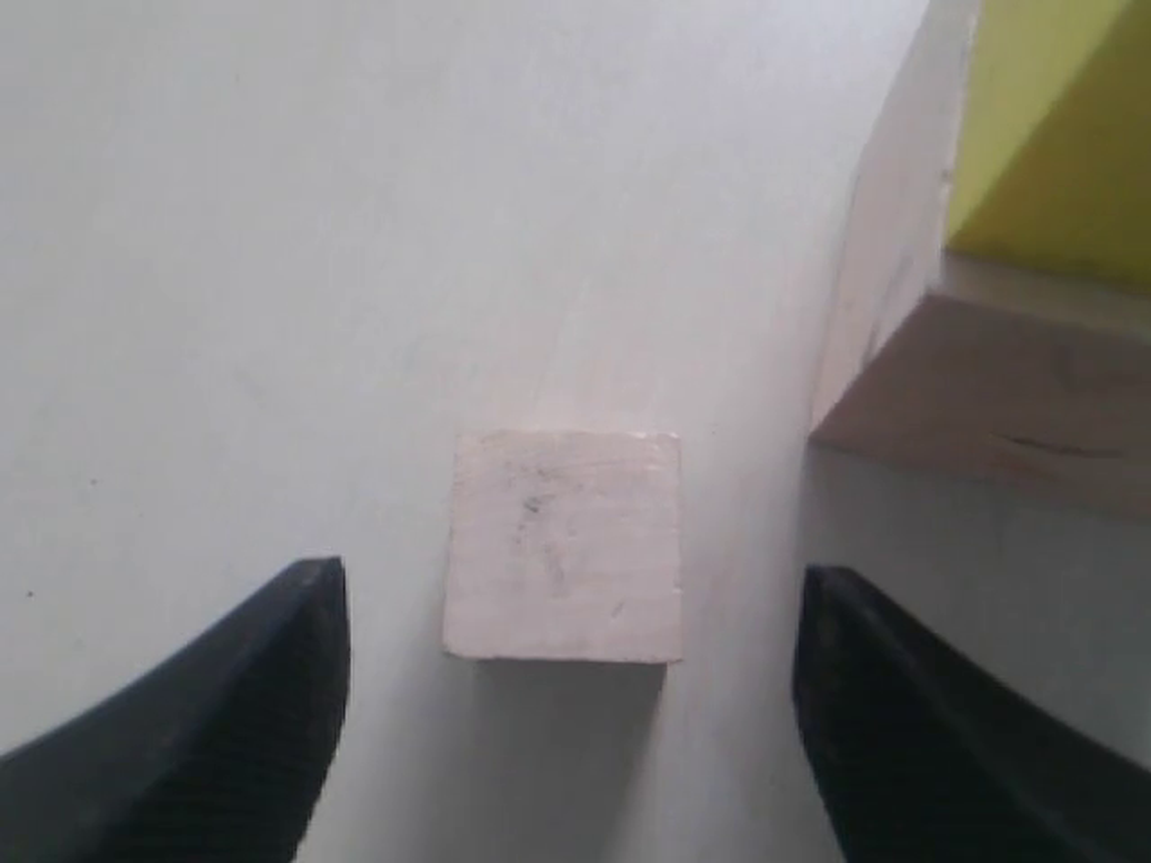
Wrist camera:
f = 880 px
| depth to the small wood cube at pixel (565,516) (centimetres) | 15.3 |
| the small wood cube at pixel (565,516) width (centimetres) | 3.9 |
